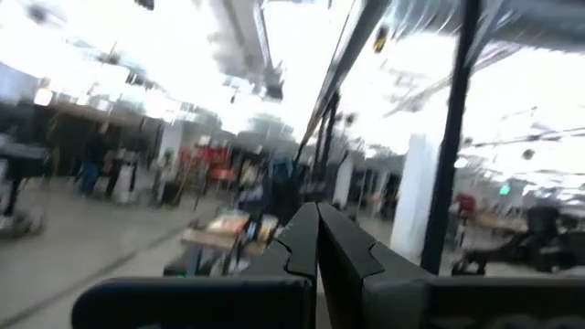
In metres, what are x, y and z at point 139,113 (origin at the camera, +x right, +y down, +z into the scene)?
(-2.569, -0.884, 4.862)

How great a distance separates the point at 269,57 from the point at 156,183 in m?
2.86

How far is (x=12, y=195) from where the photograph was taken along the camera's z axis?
3376 millimetres

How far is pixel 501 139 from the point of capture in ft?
13.57

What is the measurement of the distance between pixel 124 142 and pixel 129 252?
7.448 ft

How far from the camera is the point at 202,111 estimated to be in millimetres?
4959

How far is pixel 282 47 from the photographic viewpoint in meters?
3.71

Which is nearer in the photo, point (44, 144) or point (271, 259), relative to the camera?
point (271, 259)

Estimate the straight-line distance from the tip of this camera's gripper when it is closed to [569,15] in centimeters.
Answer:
326.2

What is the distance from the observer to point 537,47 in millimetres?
2648

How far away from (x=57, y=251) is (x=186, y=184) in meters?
2.14

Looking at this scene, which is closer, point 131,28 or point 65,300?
point 65,300

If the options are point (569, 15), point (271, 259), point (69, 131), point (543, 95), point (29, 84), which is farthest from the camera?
point (69, 131)

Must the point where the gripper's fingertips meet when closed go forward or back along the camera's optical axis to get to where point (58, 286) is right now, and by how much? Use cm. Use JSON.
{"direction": "forward", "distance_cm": 241.6}

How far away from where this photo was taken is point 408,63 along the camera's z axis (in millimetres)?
3458

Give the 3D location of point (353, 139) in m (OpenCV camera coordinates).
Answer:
(0.931, -0.445, 4.731)

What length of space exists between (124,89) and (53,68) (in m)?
0.98

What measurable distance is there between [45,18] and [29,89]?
927 millimetres

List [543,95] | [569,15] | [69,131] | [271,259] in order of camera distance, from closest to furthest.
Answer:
1. [271,259]
2. [569,15]
3. [543,95]
4. [69,131]

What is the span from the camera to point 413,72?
3.60m

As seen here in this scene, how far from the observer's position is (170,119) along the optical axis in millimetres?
4942

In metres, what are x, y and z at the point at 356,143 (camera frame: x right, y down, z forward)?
(0.975, -0.387, 4.730)

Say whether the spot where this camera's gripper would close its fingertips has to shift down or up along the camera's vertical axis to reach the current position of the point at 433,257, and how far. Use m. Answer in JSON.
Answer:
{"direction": "down", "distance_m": 0.183}

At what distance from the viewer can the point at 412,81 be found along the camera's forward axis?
12.464 feet

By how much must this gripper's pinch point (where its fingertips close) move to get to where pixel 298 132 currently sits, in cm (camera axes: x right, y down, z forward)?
(5.0, -59.9, 490.7)

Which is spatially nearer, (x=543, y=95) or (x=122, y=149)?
(x=543, y=95)

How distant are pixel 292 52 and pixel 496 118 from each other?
9.369 feet
